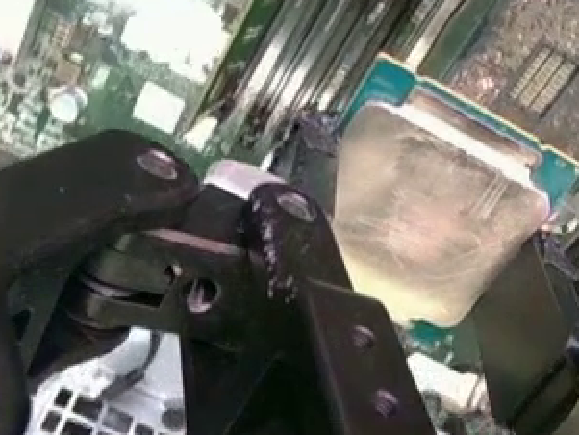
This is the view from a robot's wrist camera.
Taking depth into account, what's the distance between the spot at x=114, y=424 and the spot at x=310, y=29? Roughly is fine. It comes to 18 cm.
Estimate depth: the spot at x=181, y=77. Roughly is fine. It's 24 cm away.
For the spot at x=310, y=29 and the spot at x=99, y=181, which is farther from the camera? The spot at x=310, y=29 is further.
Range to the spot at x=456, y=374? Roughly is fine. I'd estimate 28 cm.
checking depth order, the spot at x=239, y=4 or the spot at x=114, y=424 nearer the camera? Closer: the spot at x=239, y=4
